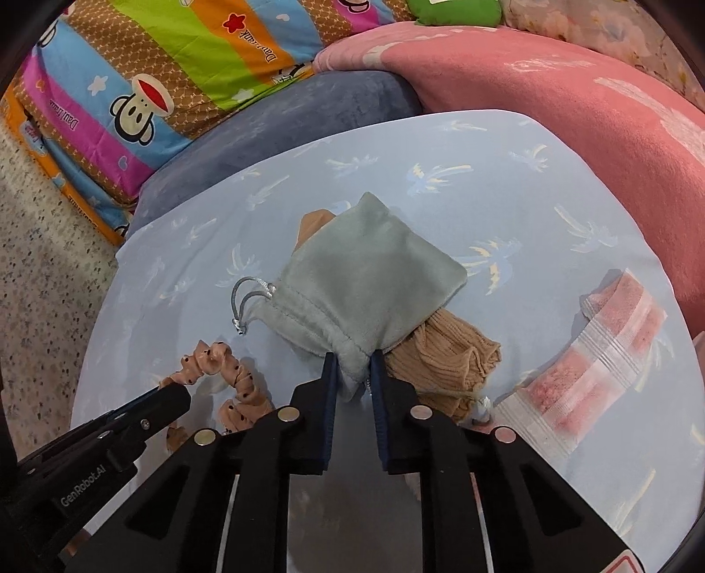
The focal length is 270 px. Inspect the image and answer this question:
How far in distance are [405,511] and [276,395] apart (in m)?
0.088

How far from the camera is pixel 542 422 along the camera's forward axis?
0.278 feet

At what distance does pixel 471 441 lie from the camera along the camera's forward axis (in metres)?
0.068

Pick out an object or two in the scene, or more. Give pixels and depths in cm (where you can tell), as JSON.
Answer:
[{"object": "grey-green drawstring pouch", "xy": [370, 273], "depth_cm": 12.6}, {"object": "striped monkey-print pillow", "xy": [145, 75]}, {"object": "tan knit sock", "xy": [449, 357], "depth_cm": 11.1}]

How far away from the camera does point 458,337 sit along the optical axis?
114 millimetres

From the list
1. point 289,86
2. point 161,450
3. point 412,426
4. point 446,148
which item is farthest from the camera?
point 289,86

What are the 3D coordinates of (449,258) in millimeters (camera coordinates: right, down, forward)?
(51, -20, 138)

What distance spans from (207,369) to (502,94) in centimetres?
43.8

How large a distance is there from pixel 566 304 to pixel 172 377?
22.0cm

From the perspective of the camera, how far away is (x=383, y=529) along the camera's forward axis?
0.086 metres

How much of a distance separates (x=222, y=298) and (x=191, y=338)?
0.040m

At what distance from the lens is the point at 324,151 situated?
0.263 metres

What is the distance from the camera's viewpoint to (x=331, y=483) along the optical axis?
104 millimetres

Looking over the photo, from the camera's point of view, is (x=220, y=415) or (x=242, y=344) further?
(x=242, y=344)

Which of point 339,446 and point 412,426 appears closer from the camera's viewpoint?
point 412,426

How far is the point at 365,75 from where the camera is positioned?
1.509 ft

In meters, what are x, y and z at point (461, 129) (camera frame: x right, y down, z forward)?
(0.106, -0.166, 0.220)

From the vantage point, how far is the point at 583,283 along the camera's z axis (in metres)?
0.111
